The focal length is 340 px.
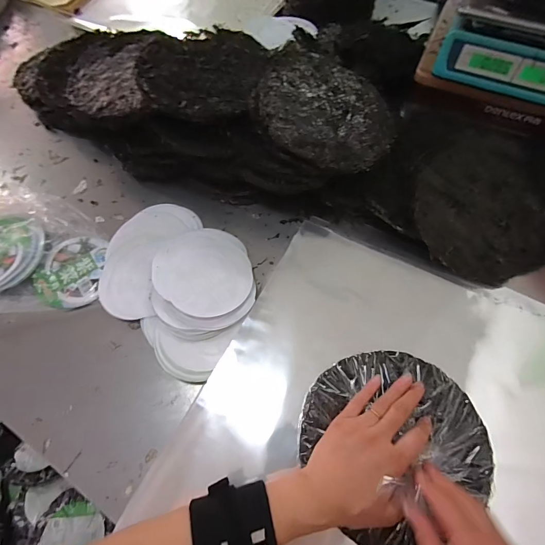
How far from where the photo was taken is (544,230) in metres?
0.504

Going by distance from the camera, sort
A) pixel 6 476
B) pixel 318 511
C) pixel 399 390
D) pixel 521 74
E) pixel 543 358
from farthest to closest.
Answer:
pixel 6 476 > pixel 521 74 > pixel 543 358 > pixel 399 390 > pixel 318 511

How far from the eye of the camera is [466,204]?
1.660ft

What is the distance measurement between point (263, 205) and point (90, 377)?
0.363 metres

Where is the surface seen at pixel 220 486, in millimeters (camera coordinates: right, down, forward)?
(-51, 209, 335)

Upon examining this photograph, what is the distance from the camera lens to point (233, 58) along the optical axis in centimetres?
52.7

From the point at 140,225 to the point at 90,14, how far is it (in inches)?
27.07

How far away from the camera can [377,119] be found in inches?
20.16

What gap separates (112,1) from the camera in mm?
871

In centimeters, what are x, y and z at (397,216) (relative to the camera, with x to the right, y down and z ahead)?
(18.2, -8.2, 49.9)

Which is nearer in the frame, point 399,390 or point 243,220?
point 399,390

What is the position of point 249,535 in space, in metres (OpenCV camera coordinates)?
(-0.021, 0.231, 0.301)

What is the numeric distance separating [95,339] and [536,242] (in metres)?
0.649

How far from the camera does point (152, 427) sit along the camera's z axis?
1.425 ft

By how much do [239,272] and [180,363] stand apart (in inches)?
5.86

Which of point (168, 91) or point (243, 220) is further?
point (243, 220)

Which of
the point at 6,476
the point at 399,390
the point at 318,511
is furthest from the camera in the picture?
the point at 6,476

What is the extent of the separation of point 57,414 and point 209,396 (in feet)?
0.663

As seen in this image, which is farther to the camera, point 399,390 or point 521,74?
point 521,74

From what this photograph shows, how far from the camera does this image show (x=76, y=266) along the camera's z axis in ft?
1.742

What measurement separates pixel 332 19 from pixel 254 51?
1.013ft

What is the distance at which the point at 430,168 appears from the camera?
515 mm

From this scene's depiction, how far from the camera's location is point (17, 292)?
50.4cm
